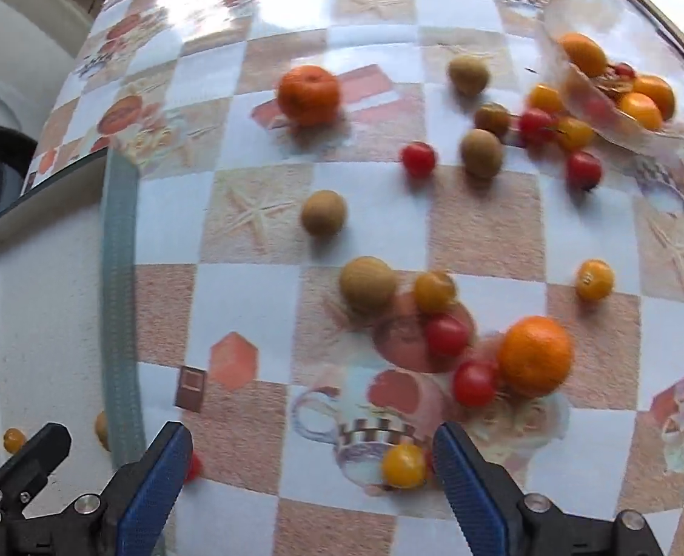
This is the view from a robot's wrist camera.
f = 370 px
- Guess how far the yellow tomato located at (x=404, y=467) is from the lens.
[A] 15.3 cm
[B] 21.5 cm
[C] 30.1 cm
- A
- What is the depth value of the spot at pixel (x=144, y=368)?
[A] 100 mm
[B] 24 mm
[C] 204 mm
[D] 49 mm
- C
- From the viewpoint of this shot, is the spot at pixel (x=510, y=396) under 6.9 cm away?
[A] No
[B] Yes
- A
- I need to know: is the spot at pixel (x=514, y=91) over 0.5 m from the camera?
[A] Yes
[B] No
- B
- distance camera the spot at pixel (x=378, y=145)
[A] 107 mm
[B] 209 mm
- B
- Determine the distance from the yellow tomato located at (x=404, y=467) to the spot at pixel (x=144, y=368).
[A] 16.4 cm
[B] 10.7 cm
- A
